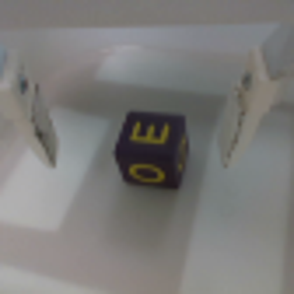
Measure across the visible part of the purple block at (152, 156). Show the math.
Actual span ~ 4.1 cm
Endpoints: (152, 113), (152, 183)
Apparent span = 183 - 113 = 70 px
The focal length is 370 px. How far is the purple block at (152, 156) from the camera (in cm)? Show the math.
Distance = focal length * actual span / apparent span = 370 * 4.1 / 70 = 21.7 cm
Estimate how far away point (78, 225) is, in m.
0.22
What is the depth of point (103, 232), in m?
0.21
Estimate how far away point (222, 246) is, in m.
0.20
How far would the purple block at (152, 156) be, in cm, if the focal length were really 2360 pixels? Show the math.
Distance = focal length * actual span / apparent span = 2360 * 4.1 / 70 = 138.2 cm
